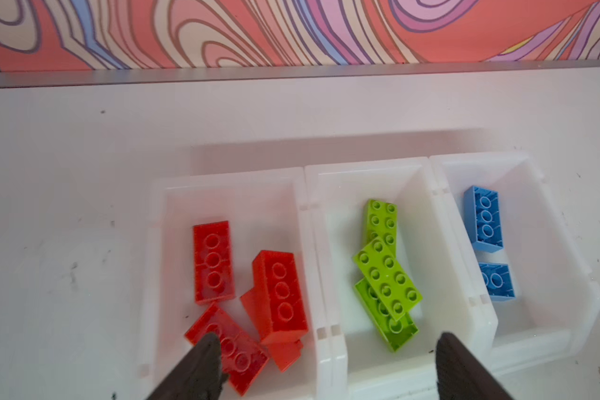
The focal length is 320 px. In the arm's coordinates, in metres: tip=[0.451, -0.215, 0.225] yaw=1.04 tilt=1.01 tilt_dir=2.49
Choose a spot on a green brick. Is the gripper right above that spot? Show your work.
Green brick: pixel (396, 330)
Spot straight below the gripper: (282, 368)
Gap right in the image ≈ 0.102 m
Gap up in the image ≈ 0.027 m
Image right, in the arm's axes = (cos(yaw), sin(yaw)) = (cos(1.04), sin(1.04)) = (0.506, 0.862)
Image up, in the arm's axes = (-sin(yaw), cos(yaw)) = (-0.862, 0.506)
Move = gap right * image right + gap up * image up = 0.102 * (0.506, 0.862) + 0.027 * (-0.862, 0.506) = (0.028, 0.102) m
Target = tip + move = (0.451, -0.215) + (0.028, 0.102) = (0.479, -0.113) m
Distance to move = sqrt(0.028^2 + 0.102^2) = 0.106 m
Lined up (within 0.02 m)? 0.106 >= 0.02, so no
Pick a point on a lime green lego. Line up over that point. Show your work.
Lime green lego: pixel (380, 224)
Spot straight below the gripper: (282, 368)
Gap right in the image ≈ 0.092 m
Gap up in the image ≈ 0.119 m
Image right, in the arm's axes = (cos(yaw), sin(yaw)) = (cos(1.04), sin(1.04)) = (0.506, 0.862)
Image up, in the arm's axes = (-sin(yaw), cos(yaw)) = (-0.862, 0.506)
Move = gap right * image right + gap up * image up = 0.092 * (0.506, 0.862) + 0.119 * (-0.862, 0.506) = (-0.056, 0.140) m
Target = tip + move = (0.451, -0.215) + (-0.056, 0.140) = (0.395, -0.075) m
Distance to move = sqrt((-0.056)^2 + 0.140^2) = 0.151 m
Lined up to begin with (within 0.02 m)? 0.151 >= 0.02, so no
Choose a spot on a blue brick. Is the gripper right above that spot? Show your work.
Blue brick: pixel (481, 199)
Spot straight below the gripper: (282, 368)
Gap right in the image ≈ 0.211 m
Gap up in the image ≈ 0.152 m
Image right, in the arm's axes = (cos(yaw), sin(yaw)) = (cos(1.04), sin(1.04)) = (0.506, 0.862)
Image up, in the arm's axes = (-sin(yaw), cos(yaw)) = (-0.862, 0.506)
Move = gap right * image right + gap up * image up = 0.211 * (0.506, 0.862) + 0.152 * (-0.862, 0.506) = (-0.024, 0.259) m
Target = tip + move = (0.451, -0.215) + (-0.024, 0.259) = (0.427, 0.044) m
Distance to move = sqrt((-0.024)^2 + 0.259^2) = 0.260 m
Lined up (within 0.02 m)? 0.260 >= 0.02, so no
